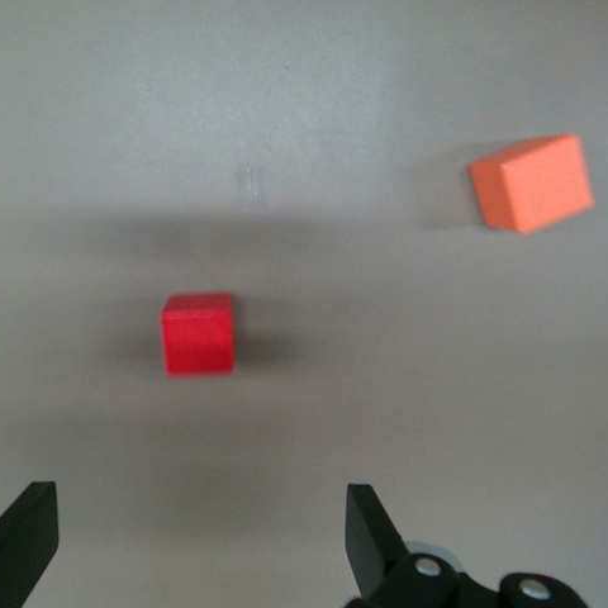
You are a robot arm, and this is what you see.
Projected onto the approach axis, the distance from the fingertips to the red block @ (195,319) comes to 7in.
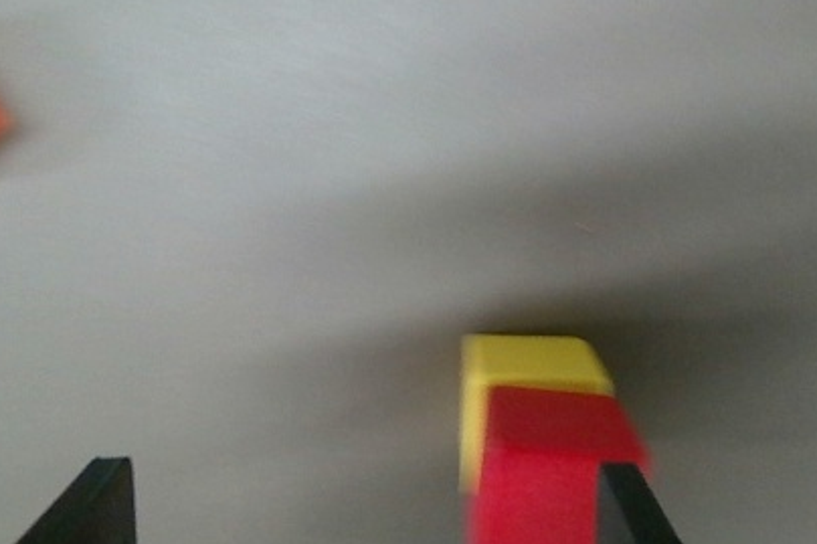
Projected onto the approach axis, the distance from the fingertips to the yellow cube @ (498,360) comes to 5in.
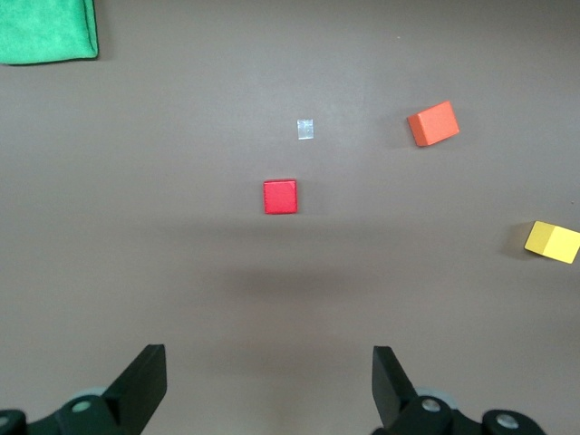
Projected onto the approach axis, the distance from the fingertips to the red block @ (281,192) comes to 15in.
